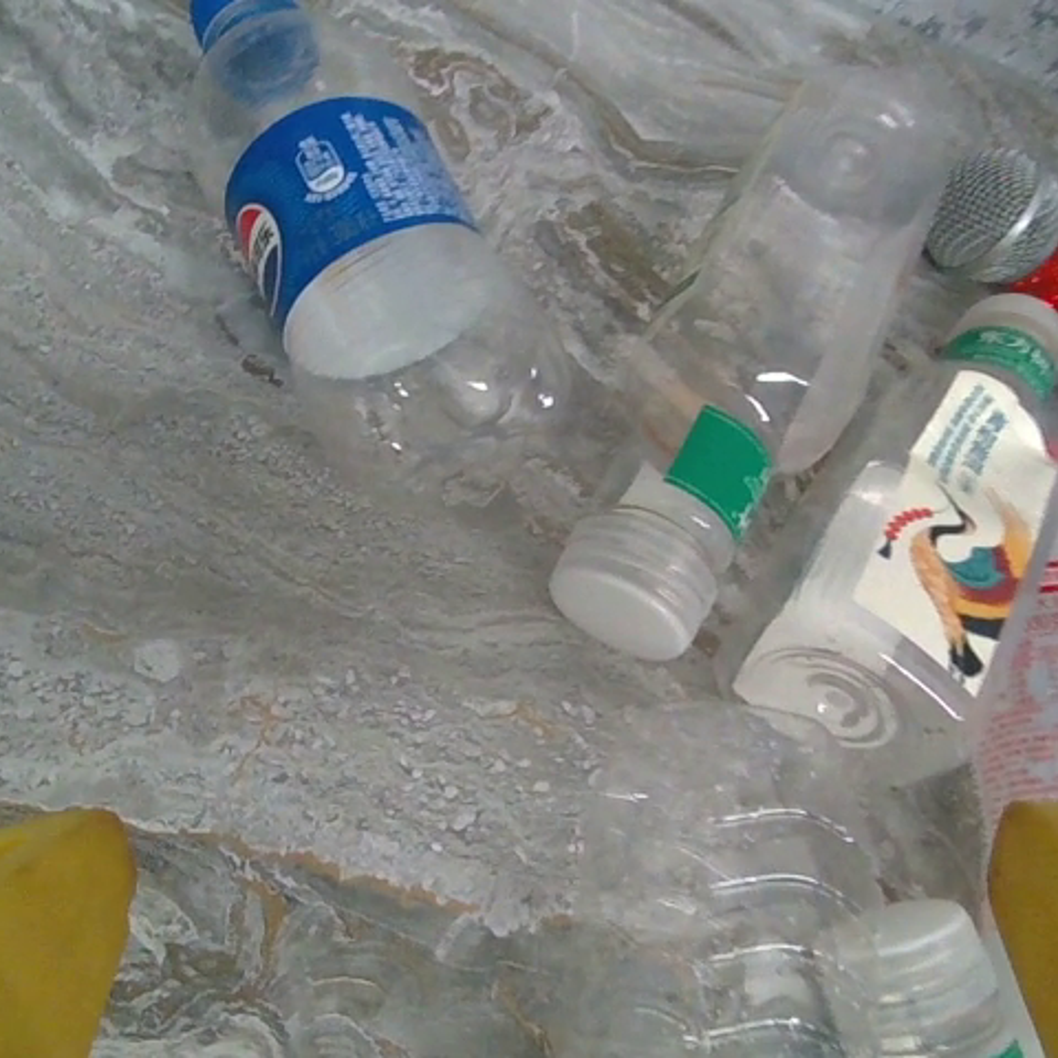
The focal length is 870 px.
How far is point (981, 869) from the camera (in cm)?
26.9
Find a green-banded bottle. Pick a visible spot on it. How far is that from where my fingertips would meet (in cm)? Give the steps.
Where the fingertips would meet: at (556, 855), depth ≈ 9.3 cm
Green-banded bottle: at (732, 422), depth ≈ 22.6 cm
Forward = object depth - fingertip depth = 22.6 - 9.3 = 13.3 cm
Right of the fingertips ≈ 4.8 cm
Down from the fingertips ≈ -6.3 cm
Straight-line distance = √(forward² + right² + down²) = √(13.3² + 4.8² + (-6.3)²) = 15.5 cm
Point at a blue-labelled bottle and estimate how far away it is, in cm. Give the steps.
Position in the image: (360, 232)
Edges: (253, 272), (453, 181)
Span in the image = √((453 - 253)² + (272 - 181)²) = 220 px
True span ≈ 5.3 cm
Distance from the camera = focal length × true span / span in the image = 870 × 5.3 / 220 = 21.0 cm
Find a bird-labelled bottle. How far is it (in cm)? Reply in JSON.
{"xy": [931, 541], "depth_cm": 22.1}
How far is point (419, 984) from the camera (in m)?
0.20
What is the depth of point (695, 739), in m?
0.25
